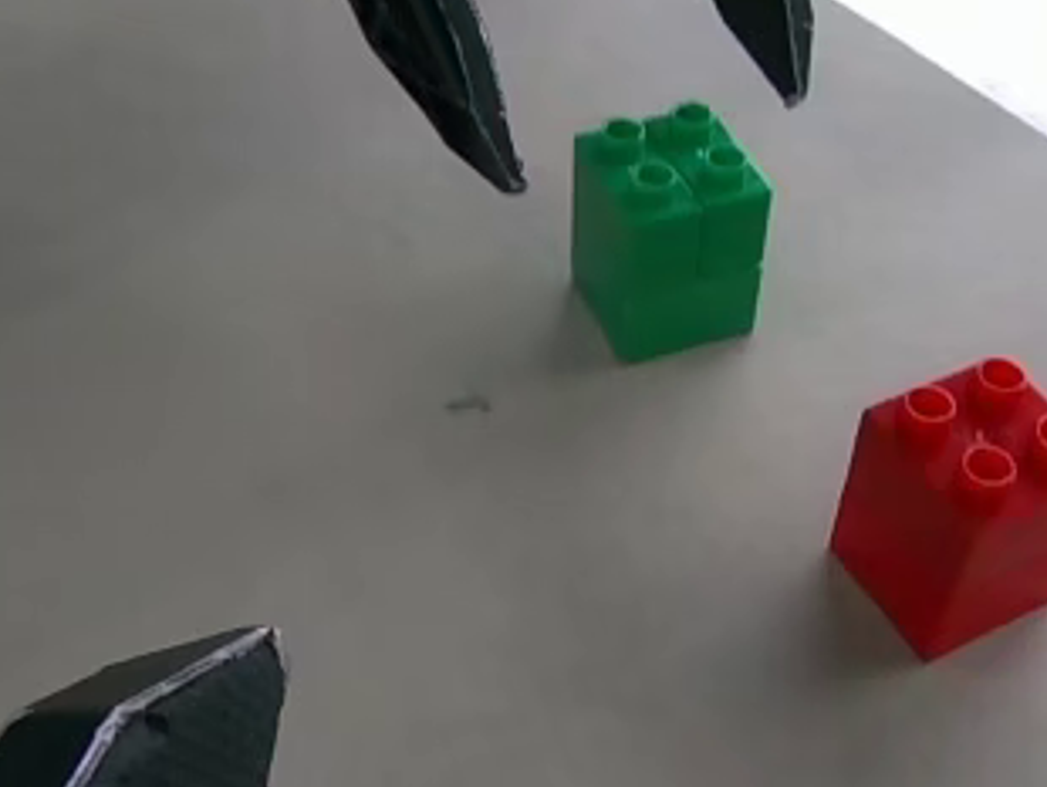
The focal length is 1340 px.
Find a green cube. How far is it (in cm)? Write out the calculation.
Location: (673, 204)
Edge pixels: (647, 119), (698, 343)
Span in the image = √((698 − 647)² + (343 − 119)²) = 230 px
Actual span ≈ 4.5 cm
Distance = focal length × actual span / span in the image = 1340 × 4.5 / 230 = 26.2 cm
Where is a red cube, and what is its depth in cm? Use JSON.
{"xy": [974, 484], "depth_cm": 19.9}
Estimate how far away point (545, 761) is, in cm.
20.7
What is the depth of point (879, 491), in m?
0.219
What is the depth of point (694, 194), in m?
0.252
